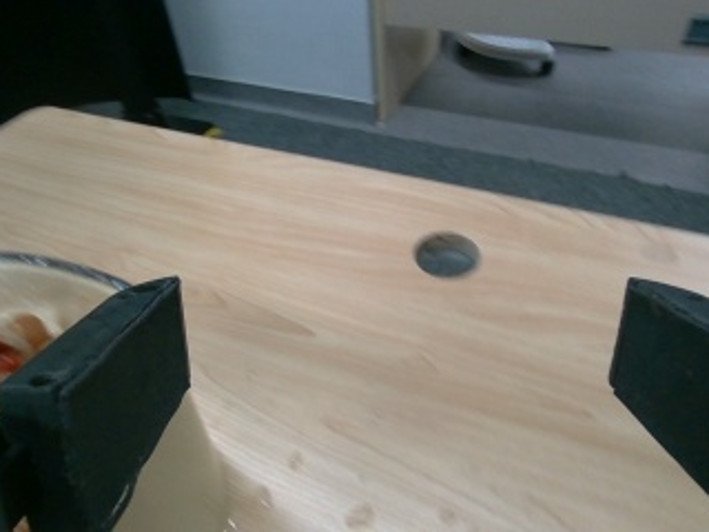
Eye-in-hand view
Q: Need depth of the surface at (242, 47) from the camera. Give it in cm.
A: 166.0 centimeters.
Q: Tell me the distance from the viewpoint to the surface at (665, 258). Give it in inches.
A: 13.9 inches.
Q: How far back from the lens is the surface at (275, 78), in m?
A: 1.695 meters.
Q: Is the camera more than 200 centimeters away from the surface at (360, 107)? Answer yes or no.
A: No.
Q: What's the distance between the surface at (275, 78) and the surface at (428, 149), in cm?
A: 61.4 centimeters.
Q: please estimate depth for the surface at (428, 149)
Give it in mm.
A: 1526 millimeters.
